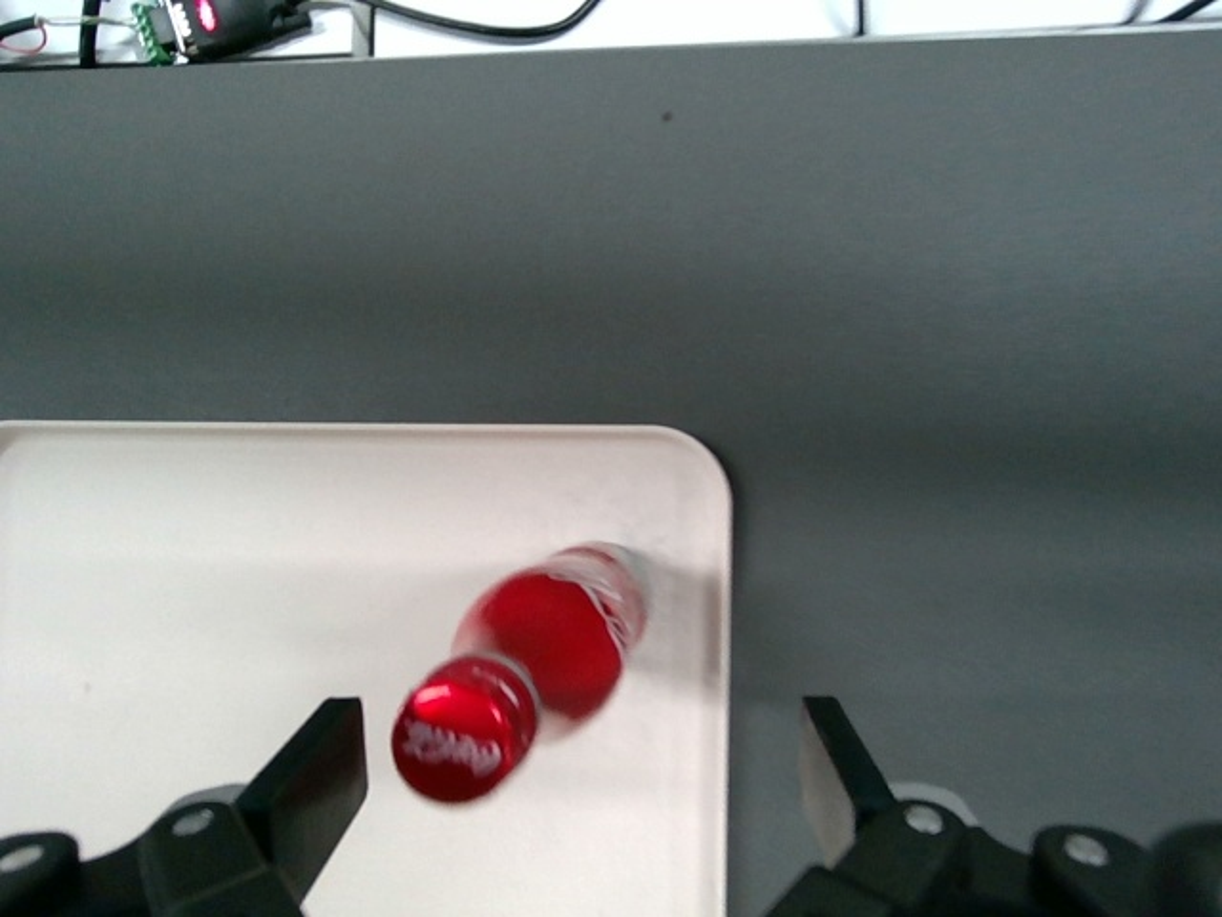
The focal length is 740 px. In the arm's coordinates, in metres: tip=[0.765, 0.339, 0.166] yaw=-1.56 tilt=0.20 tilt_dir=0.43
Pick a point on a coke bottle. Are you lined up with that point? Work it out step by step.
Coke bottle: pixel (545, 650)
Going straight down, the gripper lands at: (605, 652)
Gap right in the image ≈ -0.015 m
Gap up in the image ≈ 0.004 m
Image right, in the arm's axes = (cos(yaw), sin(yaw)) = (cos(-1.56), sin(-1.56)) = (0.011, -1.000)
Image up, in the arm's axes = (-sin(yaw), cos(yaw)) = (1.000, 0.011)
Move = gap right × image right + gap up × image up = -0.015 × (0.011, -1.000) + 0.004 × (1.000, 0.011) = (0.004, 0.015) m
Target = tip + move = (0.765, 0.339) + (0.004, 0.015) = (0.769, 0.354) m
Length of the move = √(0.004² + 0.015²) = 0.016 m
Lined up (within 0.02 m)? 0.016 < 0.02, so yes
